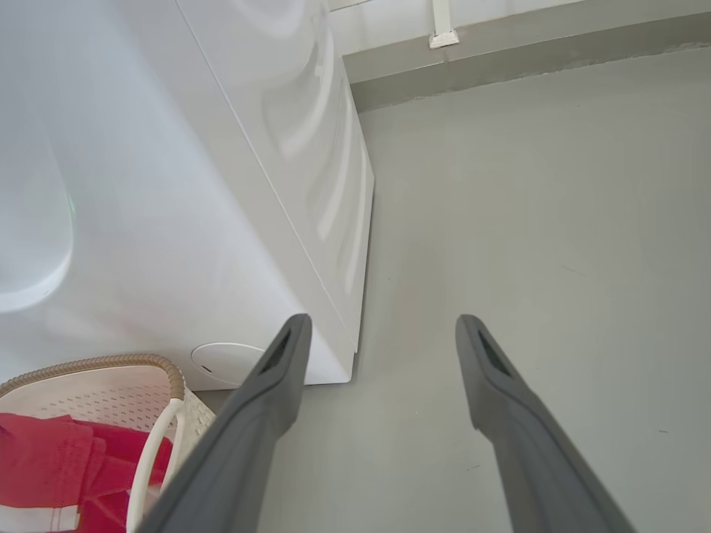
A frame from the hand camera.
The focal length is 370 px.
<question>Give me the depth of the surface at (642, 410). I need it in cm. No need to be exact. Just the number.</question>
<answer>34</answer>
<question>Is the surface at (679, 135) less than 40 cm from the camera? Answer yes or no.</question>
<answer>no</answer>
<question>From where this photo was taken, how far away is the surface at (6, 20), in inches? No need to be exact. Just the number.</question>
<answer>7</answer>
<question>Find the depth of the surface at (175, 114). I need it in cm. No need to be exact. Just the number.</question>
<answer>20</answer>
